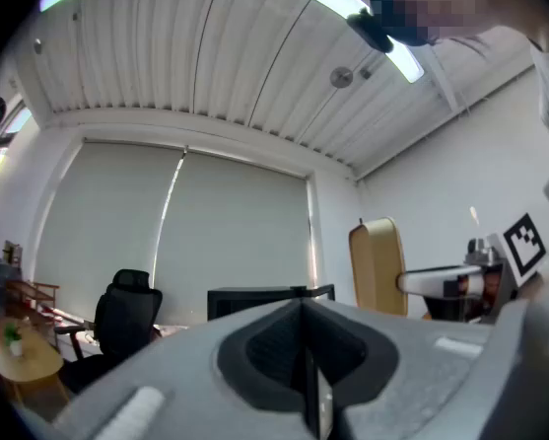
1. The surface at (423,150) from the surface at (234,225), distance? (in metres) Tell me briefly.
I get 2.71 m.
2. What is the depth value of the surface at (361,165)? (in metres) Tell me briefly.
About 2.22 m.
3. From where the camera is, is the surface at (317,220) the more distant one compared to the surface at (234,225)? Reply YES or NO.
YES.
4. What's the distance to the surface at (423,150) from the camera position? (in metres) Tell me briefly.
Approximately 1.38 m.
